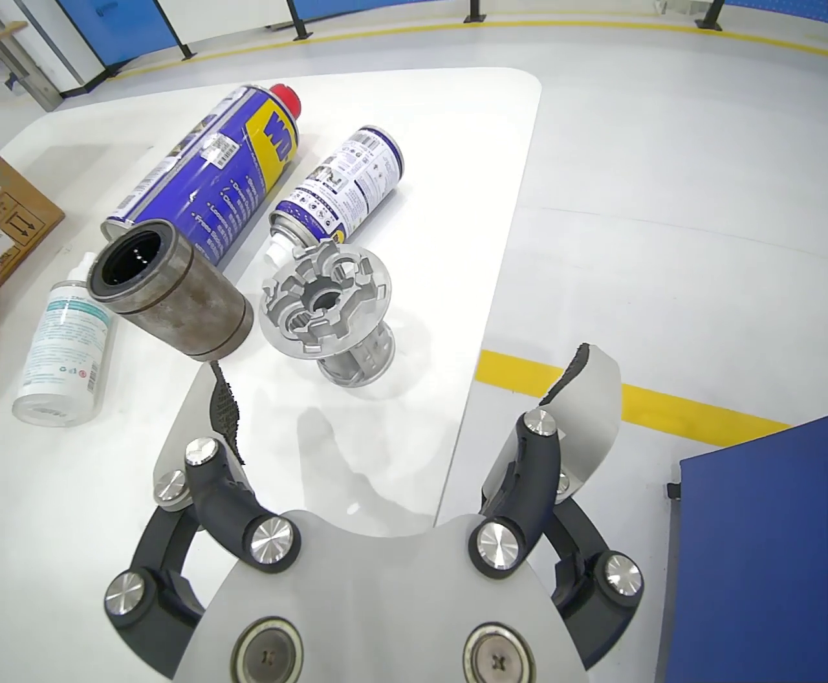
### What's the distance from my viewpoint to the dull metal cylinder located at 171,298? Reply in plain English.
From the lens, the dull metal cylinder located at 171,298 is about 15.3 cm away.

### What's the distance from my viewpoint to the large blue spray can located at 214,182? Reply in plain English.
From the lens, the large blue spray can located at 214,182 is about 20.4 cm away.

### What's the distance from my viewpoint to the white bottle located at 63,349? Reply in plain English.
From the lens, the white bottle located at 63,349 is about 19.1 cm away.

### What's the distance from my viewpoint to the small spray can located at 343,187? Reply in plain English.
From the lens, the small spray can located at 343,187 is about 19.0 cm away.

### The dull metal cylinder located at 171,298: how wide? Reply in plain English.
The true width of the dull metal cylinder located at 171,298 is 5.1 cm.

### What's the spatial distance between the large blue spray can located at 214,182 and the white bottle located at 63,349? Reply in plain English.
In the real scene, the large blue spray can located at 214,182 and the white bottle located at 63,349 are separated by 14.0 cm, point to point.

